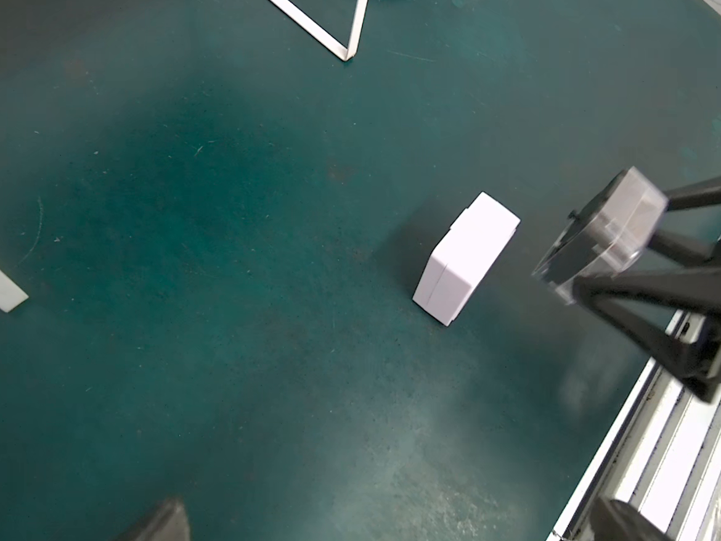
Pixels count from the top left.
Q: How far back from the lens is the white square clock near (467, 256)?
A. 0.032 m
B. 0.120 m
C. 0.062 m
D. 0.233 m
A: D. 0.233 m
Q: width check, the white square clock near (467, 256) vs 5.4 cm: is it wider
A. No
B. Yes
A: A. No
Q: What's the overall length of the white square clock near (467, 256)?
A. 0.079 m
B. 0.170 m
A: A. 0.079 m
